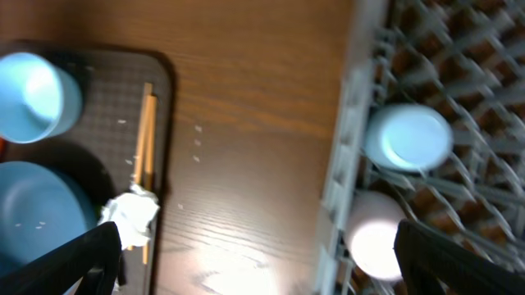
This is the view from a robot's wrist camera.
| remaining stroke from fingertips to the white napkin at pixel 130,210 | 21.6 centimetres. |
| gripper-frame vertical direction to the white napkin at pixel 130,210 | Down. |
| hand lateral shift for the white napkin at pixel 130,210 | Left by 17.7 centimetres. |
